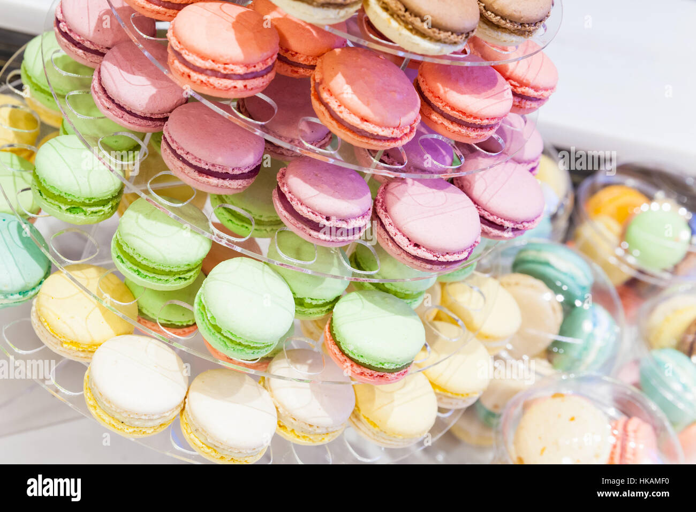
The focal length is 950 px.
* **the purple macaron at <210, 149> grip opening:** 42 millimetres
* **less depth (the cream colored macaron at <135, 386> vs the pastel blue macaron at <557, 271>):** the cream colored macaron
* **spatial distance the coral pink macaron at <425, 224> to the pastel blue macaron at <557, 271>:** 186 millimetres
* **the cream colored macaron at <135, 386> est. width:** 43 millimetres
* **estimated width of the coral pink macaron at <425, 224>:** 45 millimetres
